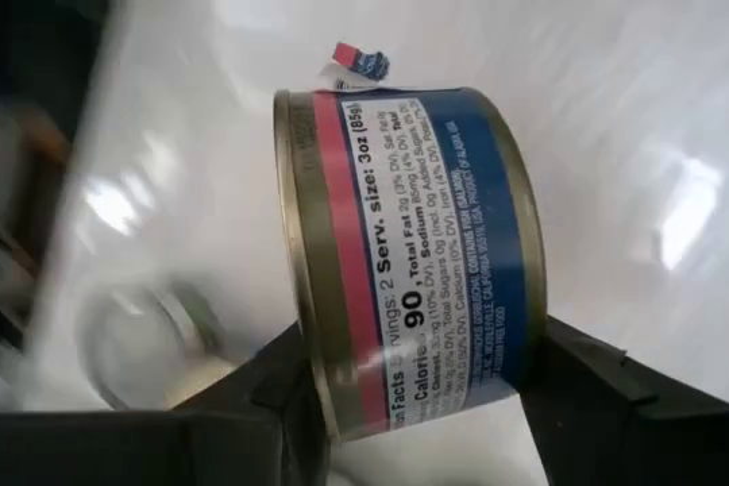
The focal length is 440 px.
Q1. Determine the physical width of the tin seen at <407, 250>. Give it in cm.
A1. The tin seen at <407, 250> has a width of 4.4 centimetres.

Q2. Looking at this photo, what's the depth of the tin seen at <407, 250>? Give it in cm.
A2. The tin seen at <407, 250> has a depth from the camera of 7.2 centimetres.

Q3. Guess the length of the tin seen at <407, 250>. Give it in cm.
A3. Lengthwise, the tin seen at <407, 250> comes in at around 6.6 centimetres.

